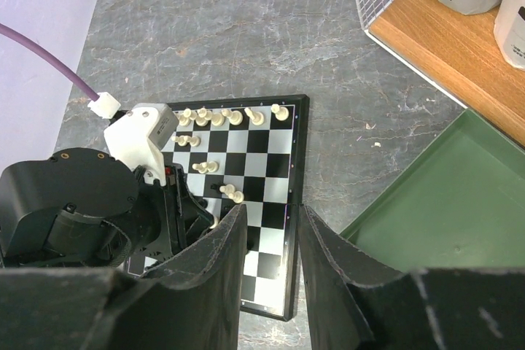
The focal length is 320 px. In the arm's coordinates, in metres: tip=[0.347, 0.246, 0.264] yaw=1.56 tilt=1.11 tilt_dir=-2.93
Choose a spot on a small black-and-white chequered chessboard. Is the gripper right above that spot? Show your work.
Small black-and-white chequered chessboard: at (257, 152)
Spot straight below the gripper: (350, 222)
Error right in the picture ≈ -0.123 m
Error up in the picture ≈ 0.095 m
Picture right, in the arm's axes = (cos(yaw), sin(yaw)) = (cos(1.56), sin(1.56)) = (0.011, 1.000)
Picture up, in the arm's axes = (-sin(yaw), cos(yaw)) = (-1.000, 0.011)
Move = error right * picture right + error up * picture up = -0.123 * (0.011, 1.000) + 0.095 * (-1.000, 0.011) = (-0.096, -0.122) m
New position = tip + move = (0.347, 0.246) + (-0.096, -0.122) = (0.251, 0.124) m
Length of the move = sqrt((-0.096)^2 + (-0.122)^2) = 0.155 m
Lined up (within 0.02 m)? 0.155 >= 0.02, so no
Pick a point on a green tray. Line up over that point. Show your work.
Green tray: at (465, 213)
Spot straight below the gripper: (350, 222)
Error right in the picture ≈ 0.114 m
Error up in the picture ≈ 0.009 m
Picture right, in the arm's axes = (cos(yaw), sin(yaw)) = (cos(1.56), sin(1.56)) = (0.011, 1.000)
Picture up, in the arm's axes = (-sin(yaw), cos(yaw)) = (-1.000, 0.011)
Move = error right * picture right + error up * picture up = 0.114 * (0.011, 1.000) + 0.009 * (-1.000, 0.011) = (-0.008, 0.114) m
New position = tip + move = (0.347, 0.246) + (-0.008, 0.114) = (0.339, 0.360) m
Length of the move = sqrt((-0.008)^2 + 0.114^2) = 0.114 m
Lined up before moving (within 0.02 m)? 0.114 >= 0.02, so no
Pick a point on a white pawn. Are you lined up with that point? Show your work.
White pawn: at (281, 112)
Spot straight below the gripper: (350, 222)
Error right in the picture ≈ -0.083 m
Error up in the picture ≈ 0.140 m
Picture right, in the arm's axes = (cos(yaw), sin(yaw)) = (cos(1.56), sin(1.56)) = (0.011, 1.000)
Picture up, in the arm's axes = (-sin(yaw), cos(yaw)) = (-1.000, 0.011)
Move = error right * picture right + error up * picture up = -0.083 * (0.011, 1.000) + 0.140 * (-1.000, 0.011) = (-0.141, -0.081) m
New position = tip + move = (0.347, 0.246) + (-0.141, -0.081) = (0.206, 0.165) m
Length of the move = sqrt((-0.141)^2 + (-0.081)^2) = 0.163 m
Lined up (within 0.02 m)? 0.163 >= 0.02, so no
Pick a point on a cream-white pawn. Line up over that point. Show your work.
Cream-white pawn: at (233, 116)
Spot straight below the gripper: (350, 222)
Error right in the picture ≈ -0.155 m
Error up in the picture ≈ 0.147 m
Picture right, in the arm's axes = (cos(yaw), sin(yaw)) = (cos(1.56), sin(1.56)) = (0.011, 1.000)
Picture up, in the arm's axes = (-sin(yaw), cos(yaw)) = (-1.000, 0.011)
Move = error right * picture right + error up * picture up = -0.155 * (0.011, 1.000) + 0.147 * (-1.000, 0.011) = (-0.149, -0.153) m
New position = tip + move = (0.347, 0.246) + (-0.149, -0.153) = (0.198, 0.093) m
Length of the move = sqrt((-0.149)^2 + (-0.153)^2) = 0.214 m
Lined up before moving (within 0.02 m)? 0.214 >= 0.02, so no
